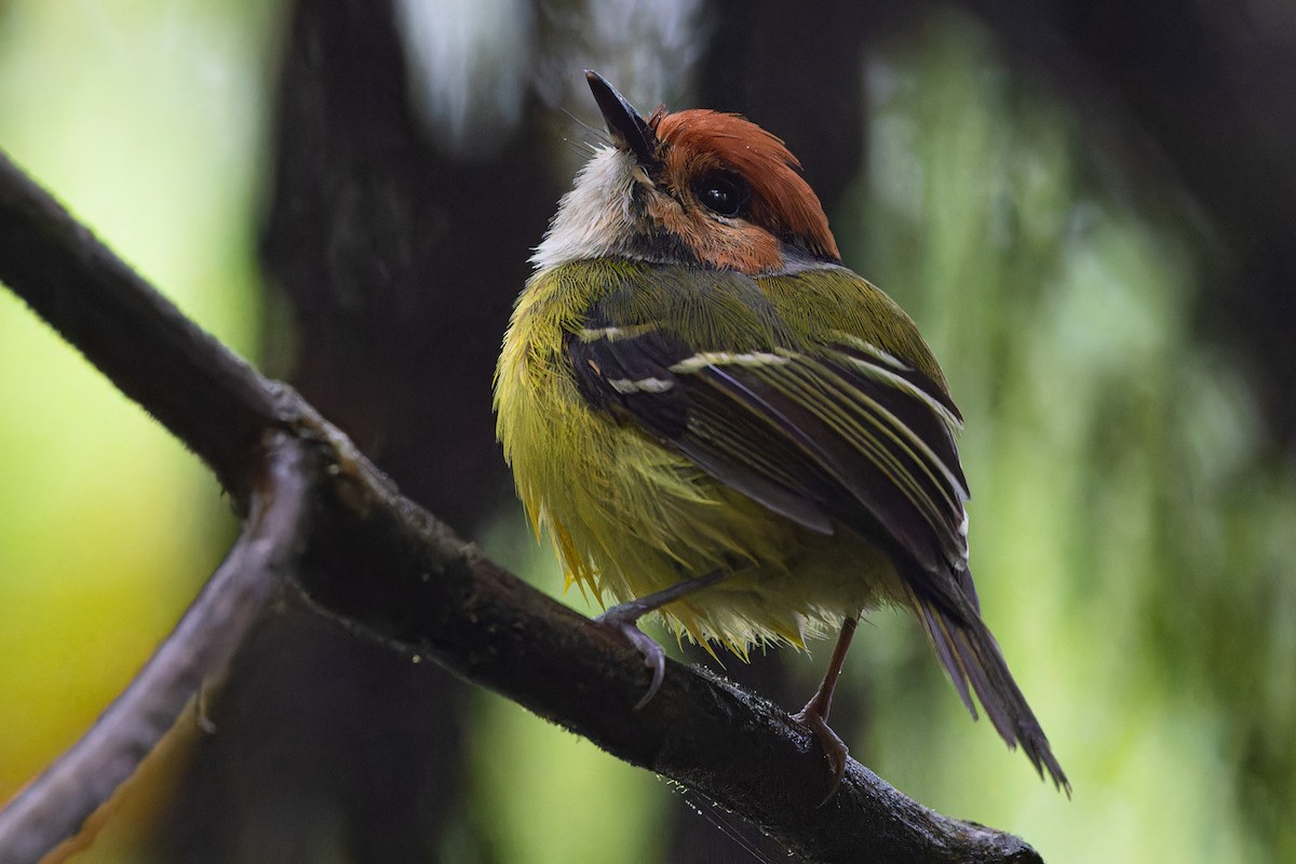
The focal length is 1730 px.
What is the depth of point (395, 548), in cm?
13.1
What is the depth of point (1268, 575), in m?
0.250
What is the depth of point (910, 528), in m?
0.165
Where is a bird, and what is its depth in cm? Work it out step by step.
Location: (738, 417)
Edge pixels: (588, 70), (1069, 791)
Apparent span = sqrt((1069 - 588)**2 + (791 - 70)**2) = 867 px
Real span ~ 8.8 cm
Depth = focal length * real span / apparent span = 1730 * 8.8 / 867 = 17.6 cm
